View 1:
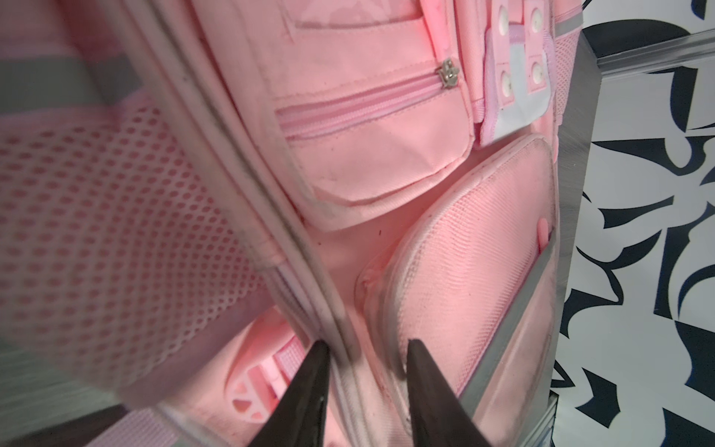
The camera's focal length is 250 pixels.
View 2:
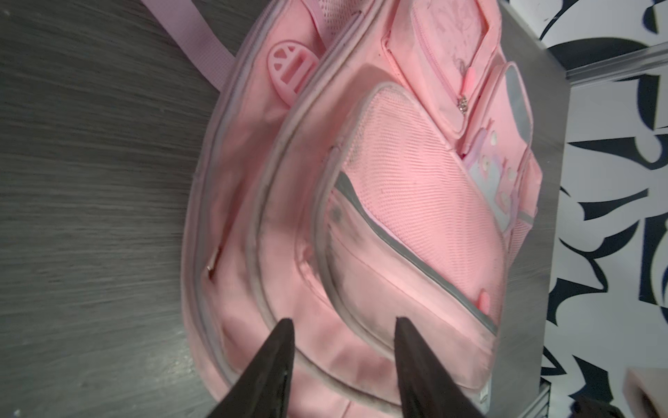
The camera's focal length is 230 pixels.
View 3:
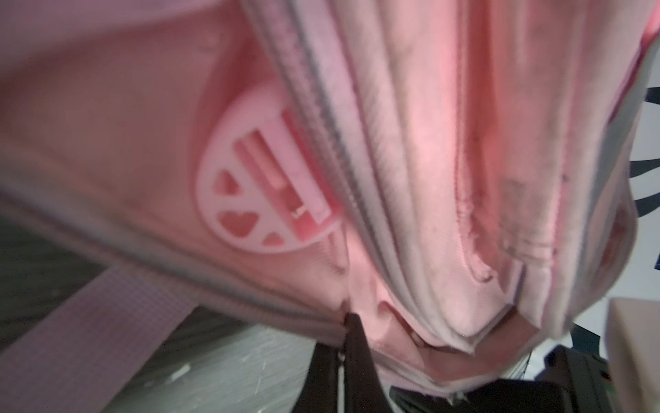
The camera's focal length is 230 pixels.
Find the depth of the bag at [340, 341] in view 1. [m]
0.087
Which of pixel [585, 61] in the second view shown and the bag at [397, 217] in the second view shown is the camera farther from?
pixel [585, 61] in the second view shown
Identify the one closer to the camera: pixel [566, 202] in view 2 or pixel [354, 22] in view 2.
pixel [354, 22] in view 2
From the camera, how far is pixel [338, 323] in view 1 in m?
0.088
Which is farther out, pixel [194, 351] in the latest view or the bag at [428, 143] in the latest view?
pixel [194, 351] in the latest view
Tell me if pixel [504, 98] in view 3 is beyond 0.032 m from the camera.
Yes.
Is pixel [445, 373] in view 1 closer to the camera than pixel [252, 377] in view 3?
No.
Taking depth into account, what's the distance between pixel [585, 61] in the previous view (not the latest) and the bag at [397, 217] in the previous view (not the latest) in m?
0.721
